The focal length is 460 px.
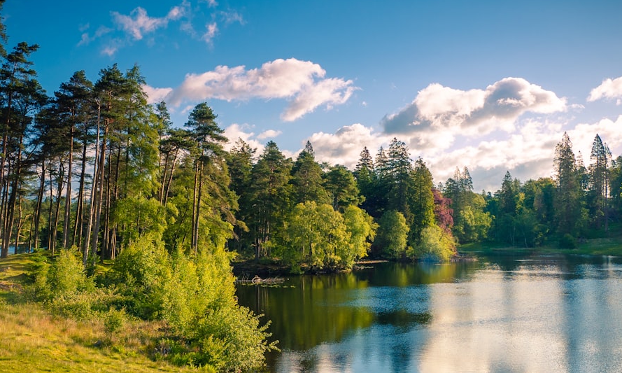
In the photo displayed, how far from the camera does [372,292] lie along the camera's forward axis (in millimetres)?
51926

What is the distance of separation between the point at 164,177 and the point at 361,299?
979 inches

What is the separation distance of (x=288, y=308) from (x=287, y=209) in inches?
1413

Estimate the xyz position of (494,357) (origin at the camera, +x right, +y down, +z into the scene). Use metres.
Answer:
(10.36, 9.80, 26.78)

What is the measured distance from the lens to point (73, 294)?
27095mm

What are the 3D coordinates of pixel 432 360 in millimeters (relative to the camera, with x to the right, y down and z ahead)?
(6860, 9896, 26415)

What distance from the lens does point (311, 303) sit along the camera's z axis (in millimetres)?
45189

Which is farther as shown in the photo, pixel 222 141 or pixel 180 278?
pixel 222 141

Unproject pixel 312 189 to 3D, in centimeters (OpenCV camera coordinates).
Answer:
(6, 59, 7924)

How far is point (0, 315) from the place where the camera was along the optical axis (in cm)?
2231

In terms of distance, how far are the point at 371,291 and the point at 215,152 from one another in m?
23.4

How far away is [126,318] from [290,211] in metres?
49.7

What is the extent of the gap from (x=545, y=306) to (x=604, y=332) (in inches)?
396

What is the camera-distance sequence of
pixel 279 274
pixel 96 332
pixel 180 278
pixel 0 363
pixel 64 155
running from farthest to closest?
pixel 279 274
pixel 64 155
pixel 180 278
pixel 96 332
pixel 0 363

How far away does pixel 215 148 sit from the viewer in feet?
156

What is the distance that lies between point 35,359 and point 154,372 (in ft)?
16.0

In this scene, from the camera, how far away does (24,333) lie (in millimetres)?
20790

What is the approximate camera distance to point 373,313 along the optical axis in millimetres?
40226

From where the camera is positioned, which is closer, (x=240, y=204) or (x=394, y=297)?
(x=394, y=297)

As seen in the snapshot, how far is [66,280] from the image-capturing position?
2753cm

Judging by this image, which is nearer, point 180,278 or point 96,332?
point 96,332

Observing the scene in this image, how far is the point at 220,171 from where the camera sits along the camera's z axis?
5275cm

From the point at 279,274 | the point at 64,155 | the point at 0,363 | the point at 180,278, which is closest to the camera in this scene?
the point at 0,363
